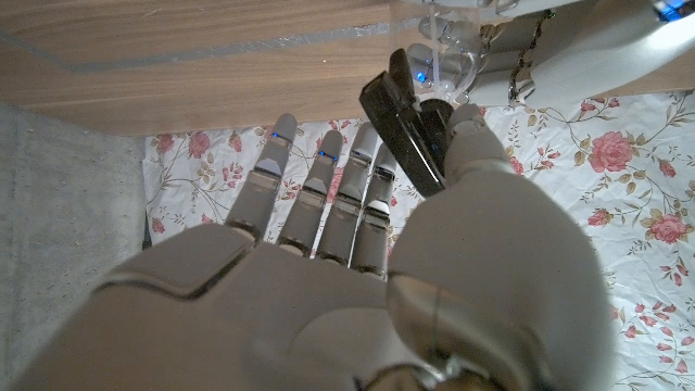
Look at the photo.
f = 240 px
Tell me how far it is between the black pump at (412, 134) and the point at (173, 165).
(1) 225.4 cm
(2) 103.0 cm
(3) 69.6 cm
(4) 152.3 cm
3
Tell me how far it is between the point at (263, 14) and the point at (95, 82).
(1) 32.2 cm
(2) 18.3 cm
1
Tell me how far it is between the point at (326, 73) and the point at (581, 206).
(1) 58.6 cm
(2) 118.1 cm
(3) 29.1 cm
1
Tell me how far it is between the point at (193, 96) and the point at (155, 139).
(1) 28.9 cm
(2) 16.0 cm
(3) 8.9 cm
1
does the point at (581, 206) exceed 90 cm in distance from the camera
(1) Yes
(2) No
2
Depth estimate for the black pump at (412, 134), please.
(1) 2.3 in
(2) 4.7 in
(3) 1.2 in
2
